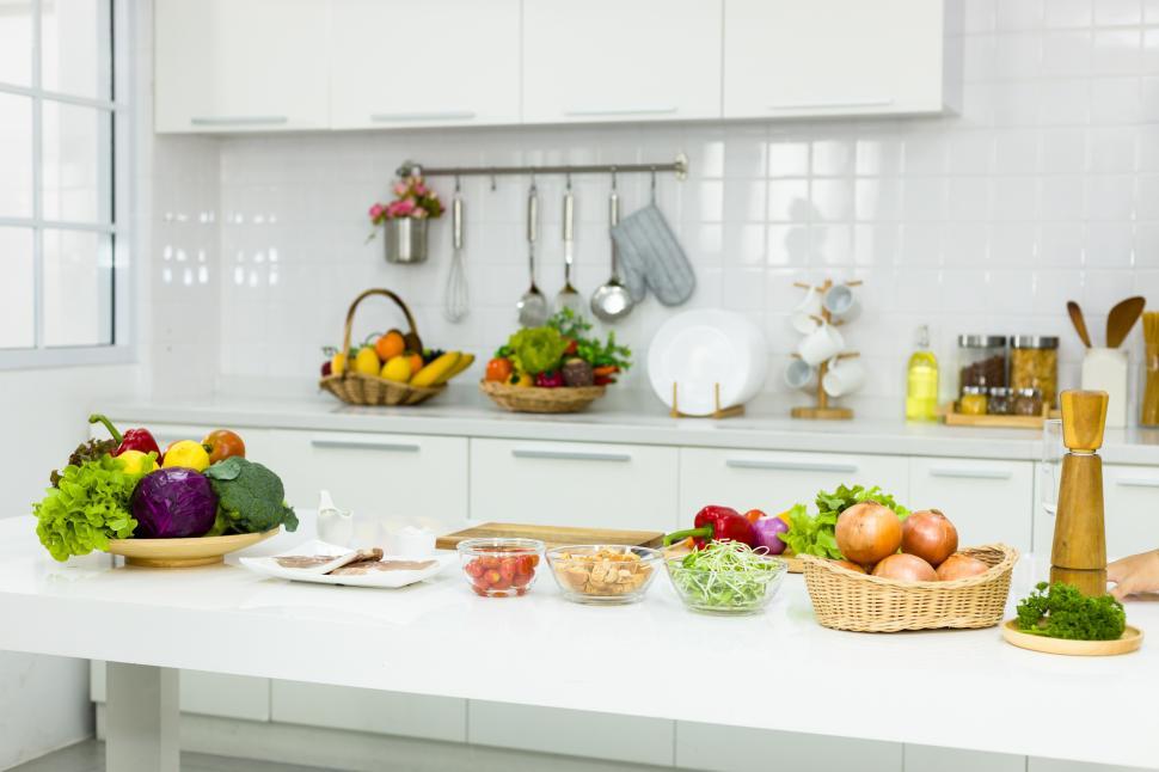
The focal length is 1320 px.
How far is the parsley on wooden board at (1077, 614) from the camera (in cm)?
149.4
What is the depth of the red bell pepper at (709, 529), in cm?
194.6
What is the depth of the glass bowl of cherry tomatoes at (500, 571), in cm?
175.5
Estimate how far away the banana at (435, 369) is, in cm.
412.9
